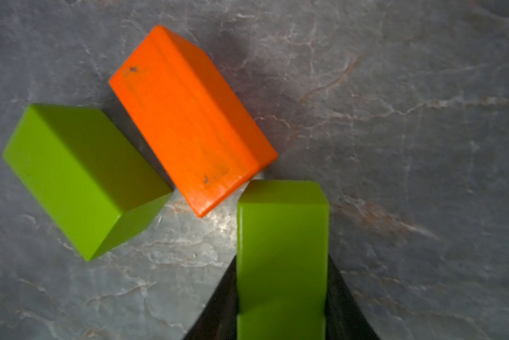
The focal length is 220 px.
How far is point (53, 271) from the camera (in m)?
0.134
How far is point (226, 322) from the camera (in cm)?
6.4
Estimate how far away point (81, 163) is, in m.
0.085
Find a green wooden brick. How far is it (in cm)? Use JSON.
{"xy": [98, 188], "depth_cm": 8.4}
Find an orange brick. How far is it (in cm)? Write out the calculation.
Location: (209, 145)
Edge pixels: (139, 45), (238, 186)
Span in pixels = sqrt((238 - 139)^2 + (186 - 45)^2) = 172 px
Actual span ≈ 5.9 cm
Depth = focal length * actual span / span in pixels = 220 * 5.9 / 172 = 7.5 cm
